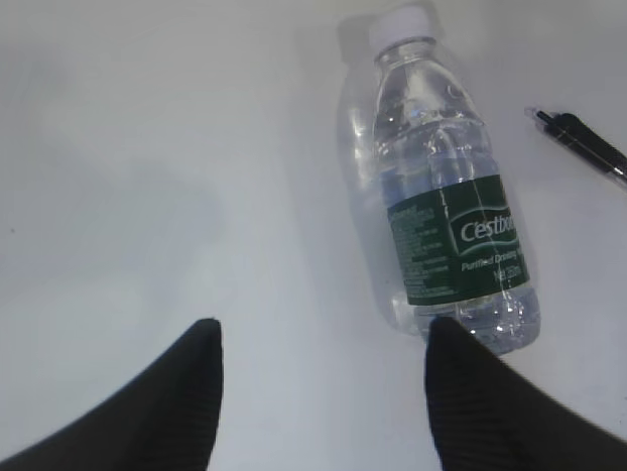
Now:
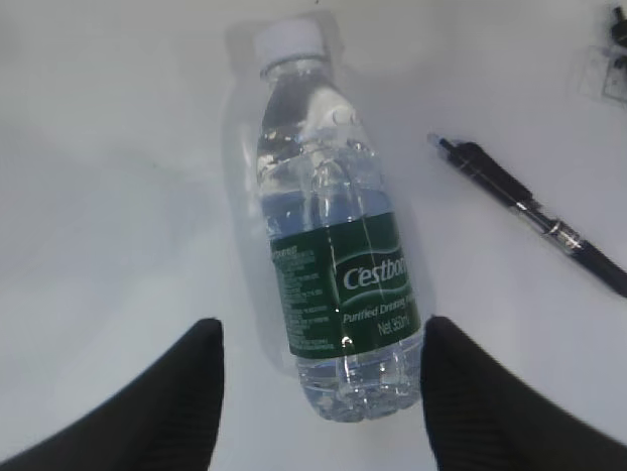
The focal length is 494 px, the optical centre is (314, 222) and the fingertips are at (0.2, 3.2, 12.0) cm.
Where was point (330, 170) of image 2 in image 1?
[441, 139]
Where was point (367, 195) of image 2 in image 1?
[476, 159]
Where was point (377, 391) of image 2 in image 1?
[491, 334]
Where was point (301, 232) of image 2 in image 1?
[419, 194]
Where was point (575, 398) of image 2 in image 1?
out of view
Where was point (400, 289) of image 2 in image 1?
[512, 243]
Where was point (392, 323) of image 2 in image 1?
[506, 271]
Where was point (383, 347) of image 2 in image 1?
[498, 293]
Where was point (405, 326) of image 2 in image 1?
[518, 275]
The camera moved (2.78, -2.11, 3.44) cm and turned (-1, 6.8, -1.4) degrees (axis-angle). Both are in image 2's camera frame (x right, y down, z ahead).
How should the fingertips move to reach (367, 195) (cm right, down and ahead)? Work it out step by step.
Match in image 1: (476, 159)
Lens distortion: small
Corrected for the turn = (476, 159) rotated by (1, -6.8, 1.4) degrees = (415, 155)
Disparity in x = 415 - 367 = 48 px
Pixels from centre = 415 - 314 = 101 px
Depth = (focal length * move right - pixels from centre * move ahead) / disparity = (494 * 2.78 - 101 * 3.44) / 48 = (1373.32 - 347.44) / 48 = 1025.88 / 48 = 21.4 cm
Right of the camera = (x - centre x) * depth / focal length = (367 - 314) * 21.4 / 494 = 2.3 cm
Down from the camera = (y - centre y) * depth / focal length = (195 - 222) * 21.4 / 494 = -1.2 cm
From the fingertips = (right, down, depth) - fingertips = (2.3, -1.2, 21.4) - (0.2, 3.2, 12.0) = (2.1, -4.4, 9.4) cm
Between the fingers? no
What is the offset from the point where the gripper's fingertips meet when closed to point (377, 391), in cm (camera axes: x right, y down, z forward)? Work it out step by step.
Match in image 1: (491, 334)
Lens distortion: small
Corrected for the turn = (491, 334) rotated by (1, -6.8, 1.4) degrees = (424, 325)
Disparity in y = 325 - 391 = -66 px
Pixels from centre = 325 - 222 = 103 px
Depth = (focal length * move down - pixels from centre * move ahead) / disparity = (494 * (-2.11) - 103 * 3.44) / (-66) = (-1042.34 - 354.32) / (-66) = -1396.66 / (-66) = 21.2 cm
Right of the camera = (x - centre x) * depth / focal length = (377 - 314) * 21.2 / 494 = 2.7 cm
Down from the camera = (y - centre y) * depth / focal length = (391 - 222) * 21.2 / 494 = 7.3 cm
From the fingertips = (right, down, depth) - fingertips = (2.7, 7.3, 21.2) - (0.2, 3.2, 12.0) = (2.5, 4.1, 9.2) cm
Between the fingers? no
